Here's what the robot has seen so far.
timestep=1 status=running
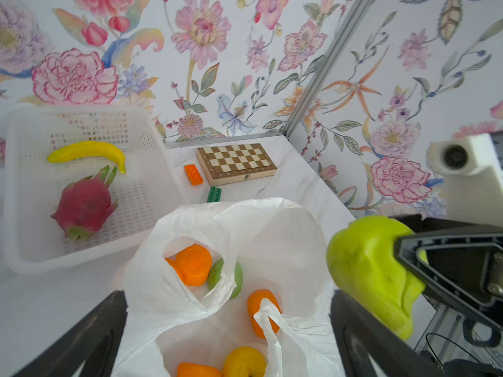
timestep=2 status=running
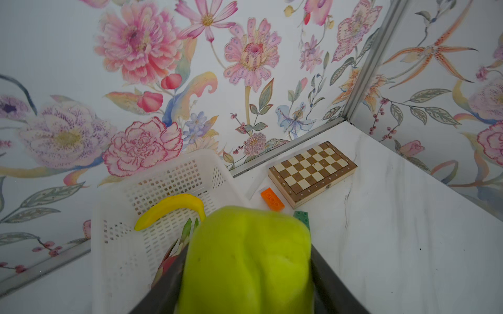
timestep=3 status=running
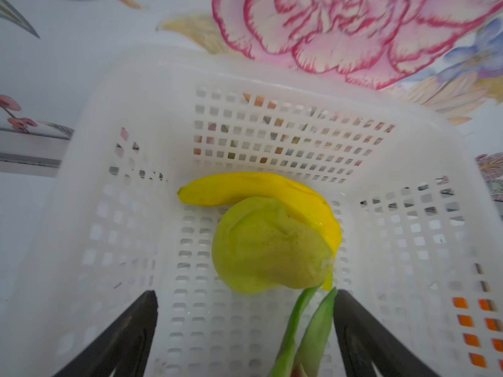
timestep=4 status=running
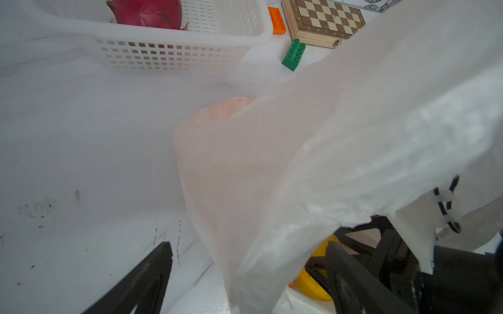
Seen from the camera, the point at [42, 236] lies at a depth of 19.0 centimetres.
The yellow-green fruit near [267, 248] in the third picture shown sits 14.2 centimetres from the camera.
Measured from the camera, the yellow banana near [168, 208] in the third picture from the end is 42.2 centimetres away.
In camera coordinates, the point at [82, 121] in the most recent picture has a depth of 23.3 centimetres.
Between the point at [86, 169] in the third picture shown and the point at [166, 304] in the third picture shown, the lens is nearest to the point at [86, 169] in the third picture shown.
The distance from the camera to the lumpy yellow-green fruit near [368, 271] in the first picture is 16.3 centimetres.
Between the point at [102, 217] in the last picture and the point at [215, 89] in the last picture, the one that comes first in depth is the point at [102, 217] in the last picture.
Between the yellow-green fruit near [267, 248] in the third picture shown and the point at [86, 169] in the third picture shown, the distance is 10.9 centimetres.
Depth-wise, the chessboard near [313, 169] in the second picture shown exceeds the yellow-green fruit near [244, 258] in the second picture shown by 44.6 centimetres.
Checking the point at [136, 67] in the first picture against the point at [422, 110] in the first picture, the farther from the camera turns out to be the point at [422, 110] in the first picture.
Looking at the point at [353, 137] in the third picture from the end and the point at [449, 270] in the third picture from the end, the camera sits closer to the point at [449, 270] in the third picture from the end.
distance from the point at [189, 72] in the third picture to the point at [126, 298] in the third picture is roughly 13.8 centimetres
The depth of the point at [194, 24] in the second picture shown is 29.9 centimetres.
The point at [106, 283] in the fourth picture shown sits 19.4 centimetres from the camera.
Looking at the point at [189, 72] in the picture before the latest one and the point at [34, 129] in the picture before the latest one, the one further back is the point at [34, 129] in the picture before the latest one.
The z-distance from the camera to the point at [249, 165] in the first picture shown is 66.5 centimetres.
